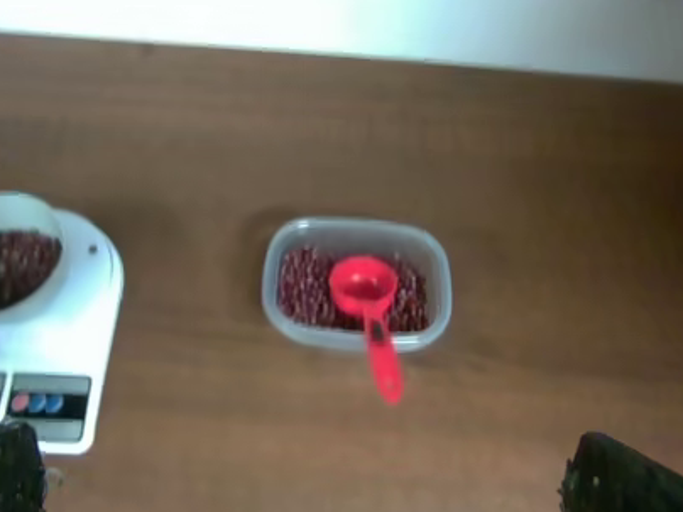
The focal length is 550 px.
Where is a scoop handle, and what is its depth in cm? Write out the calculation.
Pixel: (386, 365)
Edge pixels: (373, 316), (395, 405)
Span in the image = sqrt((395 - 373)^2 + (405 - 316)^2) = 92 px
Physical span ≈ 7.5 cm
Distance = focal length * physical span / span in the image = 550 * 7.5 / 92 = 44.8 cm
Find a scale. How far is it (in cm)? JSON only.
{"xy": [24, 375], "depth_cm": 46.9}
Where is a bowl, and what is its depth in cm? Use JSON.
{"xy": [2, 212], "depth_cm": 49.0}
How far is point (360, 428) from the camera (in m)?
0.482
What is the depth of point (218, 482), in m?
0.454
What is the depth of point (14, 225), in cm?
50.2
